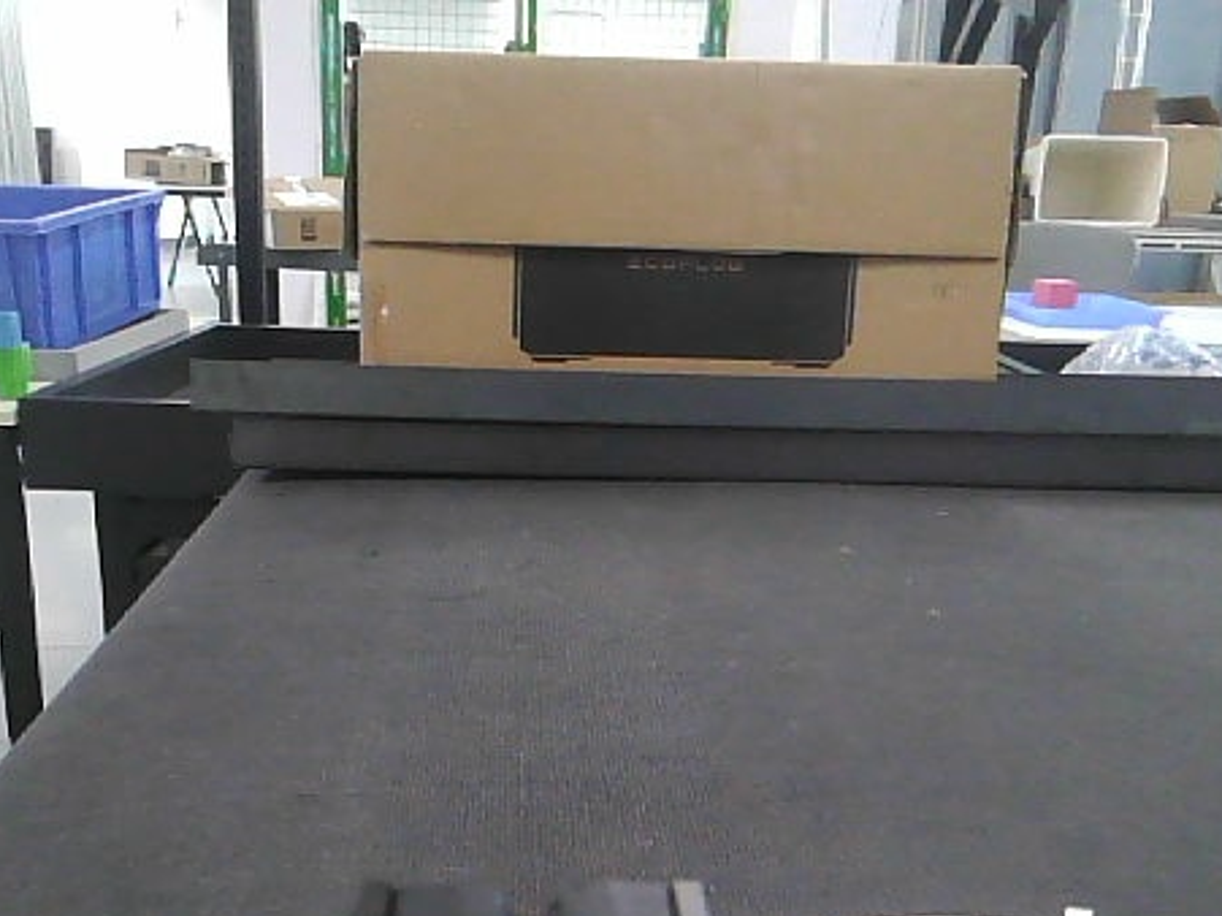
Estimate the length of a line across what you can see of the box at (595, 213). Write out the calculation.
Physical size ≈ 45.3 cm
Endpoints: (361, 207), (1011, 224)
Size in pixels = √((1011 - 361)² + (224 - 207)²) = 650 px
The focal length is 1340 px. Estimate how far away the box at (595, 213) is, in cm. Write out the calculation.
Depth = focal length × physical size / size in pixels = 1340 × 45.3 / 650 = 93.4 cm
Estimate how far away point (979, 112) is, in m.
0.91
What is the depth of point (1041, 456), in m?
0.94
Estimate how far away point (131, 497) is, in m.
1.38
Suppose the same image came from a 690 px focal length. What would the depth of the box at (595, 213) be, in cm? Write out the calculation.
Depth = focal length × physical size / size in pixels = 690 × 45.3 / 650 = 48.1 cm
